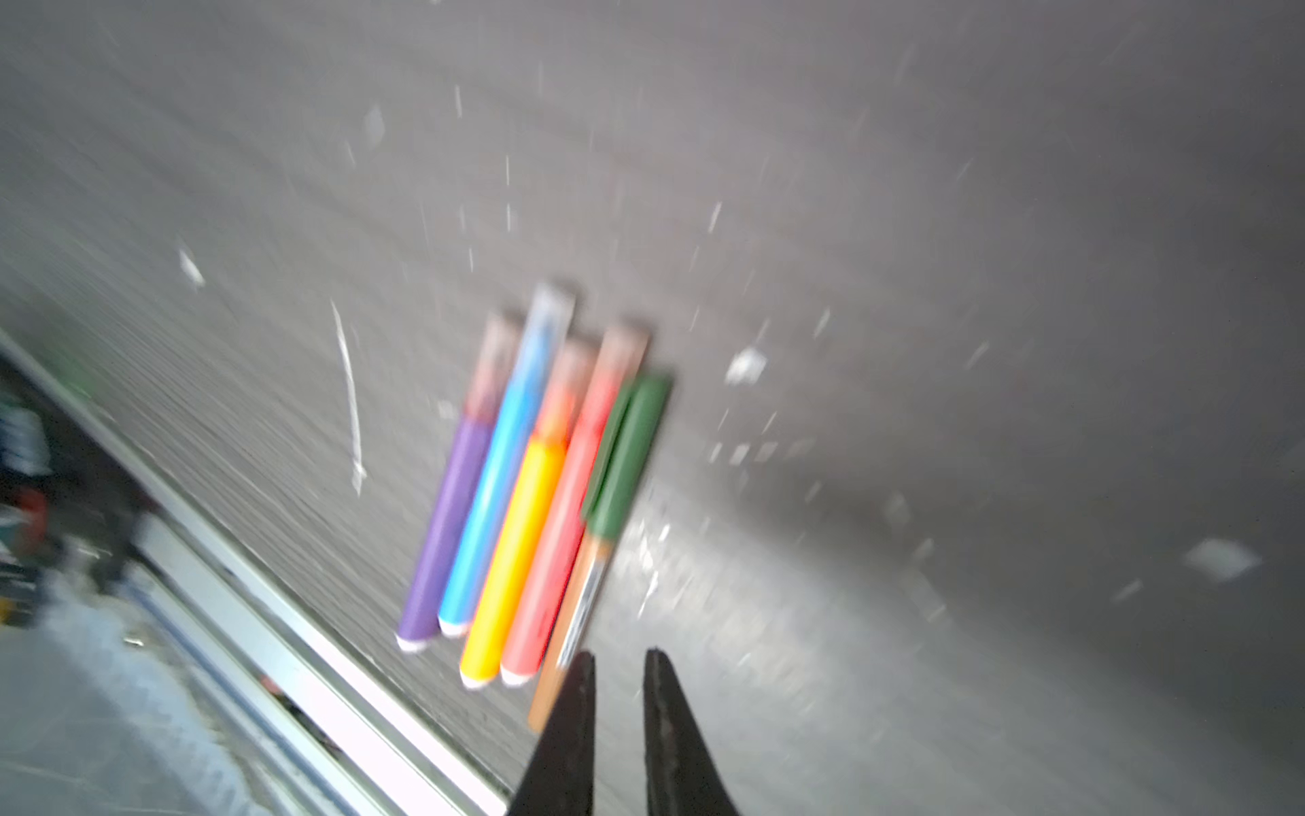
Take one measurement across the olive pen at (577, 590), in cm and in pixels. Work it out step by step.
Real size ~ 13.7 cm
Edges: (532, 729), (649, 375)
Size in pixels = sqrt((649 - 532)**2 + (729 - 375)**2) = 373 px
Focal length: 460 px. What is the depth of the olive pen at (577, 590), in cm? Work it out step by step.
Distance from the camera = focal length * real size / size in pixels = 460 * 13.7 / 373 = 16.9 cm
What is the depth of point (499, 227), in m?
0.185
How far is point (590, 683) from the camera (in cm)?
8.3
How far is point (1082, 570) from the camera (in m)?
0.133
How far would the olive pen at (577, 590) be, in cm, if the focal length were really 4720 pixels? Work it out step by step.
Distance from the camera = focal length * real size / size in pixels = 4720 * 13.7 / 373 = 173.4 cm
